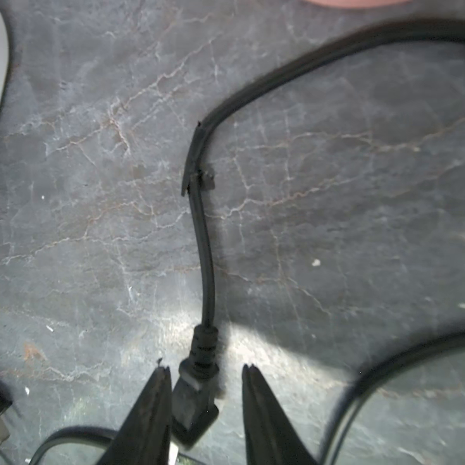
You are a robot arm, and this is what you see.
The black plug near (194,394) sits 1.5cm from the gripper's fingertips.
